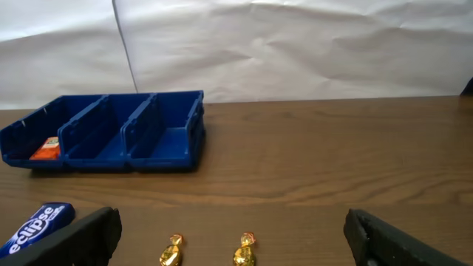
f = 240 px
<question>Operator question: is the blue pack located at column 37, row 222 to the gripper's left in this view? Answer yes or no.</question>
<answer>yes</answer>
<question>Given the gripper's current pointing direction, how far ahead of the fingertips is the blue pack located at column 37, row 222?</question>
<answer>Around 12 cm forward.</answer>
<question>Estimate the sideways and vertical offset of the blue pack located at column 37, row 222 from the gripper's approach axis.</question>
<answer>Go 24 cm left and 15 cm down.</answer>
